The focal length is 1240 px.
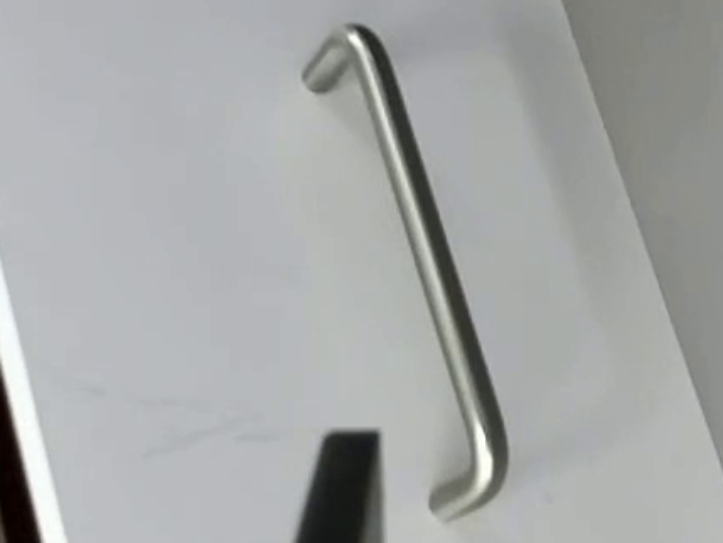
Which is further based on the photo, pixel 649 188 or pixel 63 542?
pixel 649 188

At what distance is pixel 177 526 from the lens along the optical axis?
0.251 metres

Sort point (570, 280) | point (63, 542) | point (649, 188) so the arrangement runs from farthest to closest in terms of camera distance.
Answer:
point (649, 188)
point (570, 280)
point (63, 542)

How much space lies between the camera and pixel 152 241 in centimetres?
26.9

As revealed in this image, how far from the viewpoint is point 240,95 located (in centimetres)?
28.9

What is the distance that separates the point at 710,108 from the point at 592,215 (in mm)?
164

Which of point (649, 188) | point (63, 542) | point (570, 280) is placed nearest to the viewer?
point (63, 542)

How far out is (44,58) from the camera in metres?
0.274

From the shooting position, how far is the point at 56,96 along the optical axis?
0.272 metres

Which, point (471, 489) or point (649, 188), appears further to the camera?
point (649, 188)

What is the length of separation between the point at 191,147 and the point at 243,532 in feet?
0.281

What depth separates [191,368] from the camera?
0.864 ft

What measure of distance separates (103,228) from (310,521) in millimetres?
147

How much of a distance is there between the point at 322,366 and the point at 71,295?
55 millimetres

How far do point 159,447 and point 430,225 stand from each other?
2.82 inches

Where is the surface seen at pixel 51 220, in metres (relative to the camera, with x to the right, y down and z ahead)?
(-0.063, -0.010, 0.262)

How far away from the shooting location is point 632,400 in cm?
30.5

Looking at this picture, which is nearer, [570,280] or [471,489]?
[471,489]

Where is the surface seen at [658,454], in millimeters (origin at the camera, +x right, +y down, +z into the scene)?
(74, 46, 303)

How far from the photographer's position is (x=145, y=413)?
256 mm

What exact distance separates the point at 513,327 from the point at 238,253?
0.229ft

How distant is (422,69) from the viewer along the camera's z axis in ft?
1.024

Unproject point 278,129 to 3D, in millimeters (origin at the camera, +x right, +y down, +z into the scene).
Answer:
(-19, -33, 291)
